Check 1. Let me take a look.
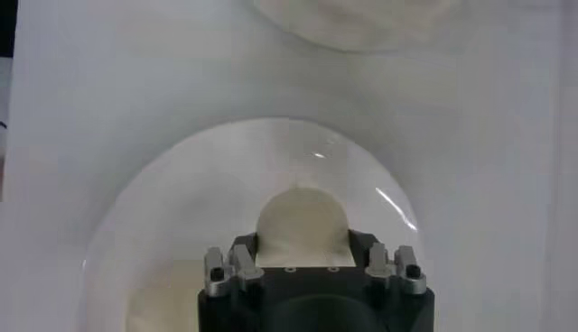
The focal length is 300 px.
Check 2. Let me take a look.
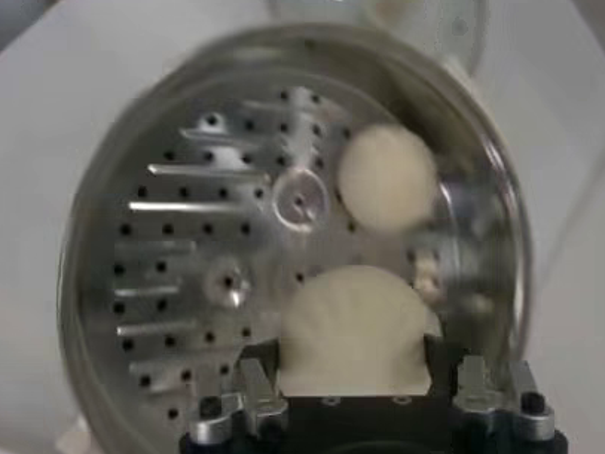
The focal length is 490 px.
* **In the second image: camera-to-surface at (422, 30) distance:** 573 mm
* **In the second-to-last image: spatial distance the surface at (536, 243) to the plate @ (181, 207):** 419 mm
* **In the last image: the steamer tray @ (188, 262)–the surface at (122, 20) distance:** 260 mm
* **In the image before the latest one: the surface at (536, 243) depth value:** 367 mm
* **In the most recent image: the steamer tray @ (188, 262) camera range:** 315 mm
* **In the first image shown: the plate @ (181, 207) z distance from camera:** 254 mm
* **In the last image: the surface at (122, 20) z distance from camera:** 447 mm
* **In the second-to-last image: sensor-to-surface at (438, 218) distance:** 331 mm
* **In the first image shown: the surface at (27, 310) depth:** 236 mm
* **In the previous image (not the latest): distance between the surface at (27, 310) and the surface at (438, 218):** 392 mm
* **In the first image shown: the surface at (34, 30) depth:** 239 mm
